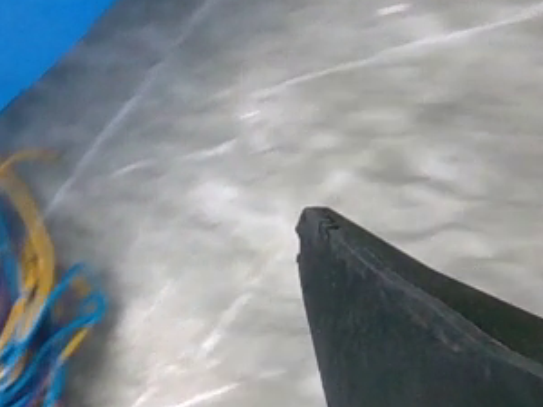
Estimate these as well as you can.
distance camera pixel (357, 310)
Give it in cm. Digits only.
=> 12.0
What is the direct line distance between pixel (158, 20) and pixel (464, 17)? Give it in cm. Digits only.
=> 10.1
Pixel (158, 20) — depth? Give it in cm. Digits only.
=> 27.7
